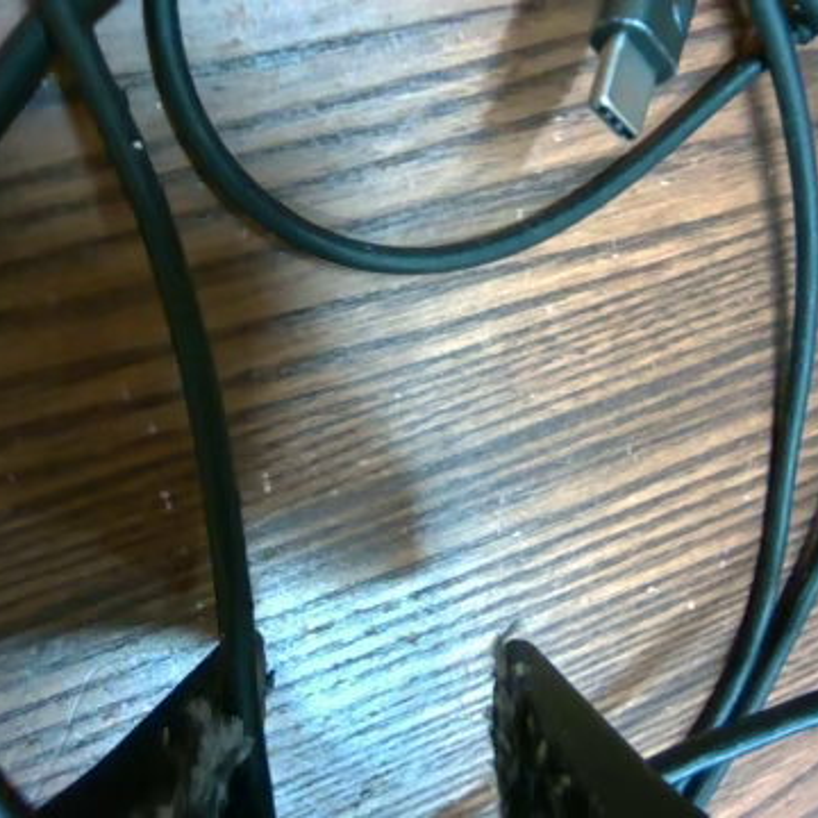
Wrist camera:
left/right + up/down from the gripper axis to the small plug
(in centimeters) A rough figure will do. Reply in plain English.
Shift it 3 centimetres to the right and 7 centimetres up.
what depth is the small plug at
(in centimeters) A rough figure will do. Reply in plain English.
Roughly 7 centimetres.
